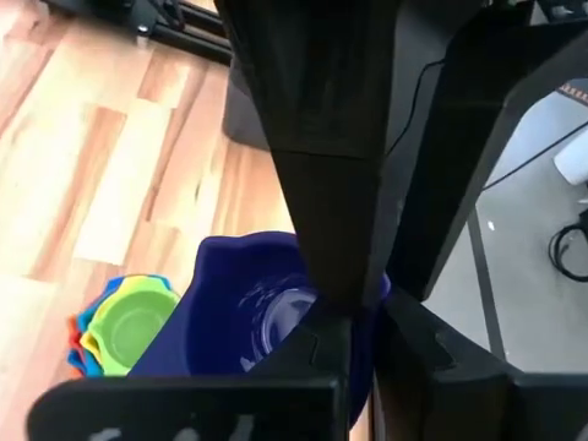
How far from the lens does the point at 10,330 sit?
32.4 centimetres

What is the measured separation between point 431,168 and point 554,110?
334.0 cm

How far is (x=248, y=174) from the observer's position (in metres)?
0.471

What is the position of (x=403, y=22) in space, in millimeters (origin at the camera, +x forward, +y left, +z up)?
(58, -16, 30)

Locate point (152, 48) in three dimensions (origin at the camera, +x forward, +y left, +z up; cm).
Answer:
(51.4, 17.7, 21.7)

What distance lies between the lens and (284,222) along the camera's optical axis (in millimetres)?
457

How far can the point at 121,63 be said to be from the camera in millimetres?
486

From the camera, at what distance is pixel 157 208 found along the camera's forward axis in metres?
0.413

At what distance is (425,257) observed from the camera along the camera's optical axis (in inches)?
3.82

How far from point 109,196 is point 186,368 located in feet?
1.123

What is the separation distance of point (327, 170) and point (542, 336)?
1.971 m

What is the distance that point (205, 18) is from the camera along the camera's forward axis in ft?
1.801

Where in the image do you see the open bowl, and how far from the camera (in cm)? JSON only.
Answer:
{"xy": [248, 320], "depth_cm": 11.4}

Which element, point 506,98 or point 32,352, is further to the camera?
point 32,352

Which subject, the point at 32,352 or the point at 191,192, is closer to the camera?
the point at 32,352

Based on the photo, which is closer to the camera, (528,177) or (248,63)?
(248,63)

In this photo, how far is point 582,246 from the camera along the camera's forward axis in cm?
203.3

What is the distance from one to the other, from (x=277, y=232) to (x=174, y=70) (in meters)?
0.467
